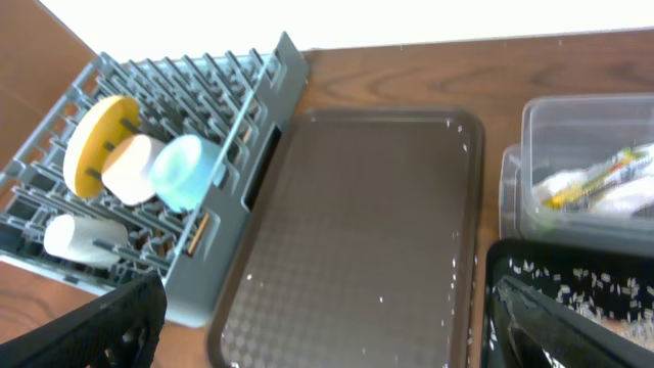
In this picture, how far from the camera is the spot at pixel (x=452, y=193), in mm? About 417 millimetres.
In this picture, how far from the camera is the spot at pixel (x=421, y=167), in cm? About 44.9 centimetres.
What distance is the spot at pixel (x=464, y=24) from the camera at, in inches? About 20.3 inches.
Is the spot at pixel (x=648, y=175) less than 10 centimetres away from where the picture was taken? No.
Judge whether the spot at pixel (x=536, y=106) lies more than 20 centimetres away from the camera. Yes.
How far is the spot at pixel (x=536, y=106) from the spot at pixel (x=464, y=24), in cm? About 25.6 centimetres.
